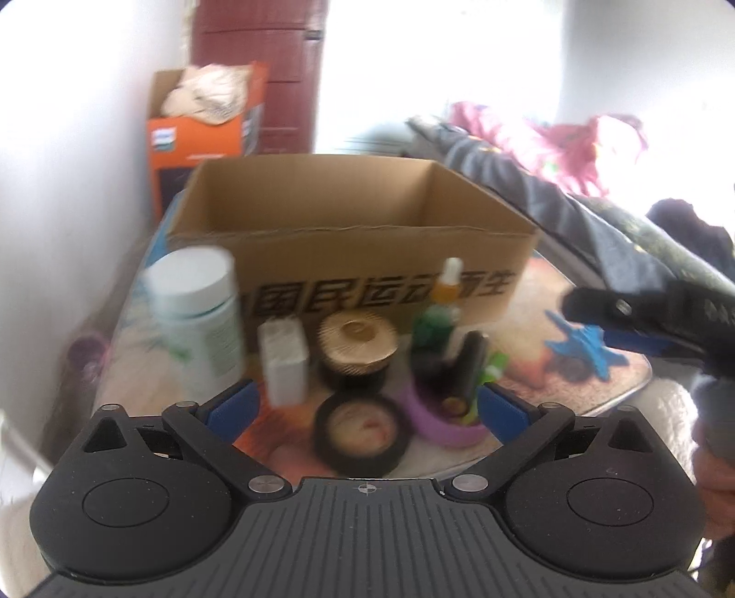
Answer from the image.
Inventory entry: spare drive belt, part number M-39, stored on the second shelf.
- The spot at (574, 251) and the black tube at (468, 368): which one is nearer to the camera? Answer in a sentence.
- The nearer one is the black tube at (468, 368).
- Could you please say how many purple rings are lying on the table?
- There is one purple ring on the table.
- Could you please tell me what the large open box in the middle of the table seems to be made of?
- It seems to be made of brown cardboard.
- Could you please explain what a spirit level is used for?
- A spirit level is used to check whether a surface is perfectly horizontal or vertical.
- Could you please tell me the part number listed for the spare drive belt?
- The part number listed for the spare drive belt is M-39.
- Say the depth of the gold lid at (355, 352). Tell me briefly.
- Around 221 mm.
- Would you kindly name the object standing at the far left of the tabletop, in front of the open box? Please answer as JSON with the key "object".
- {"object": "white-capped bottle"}
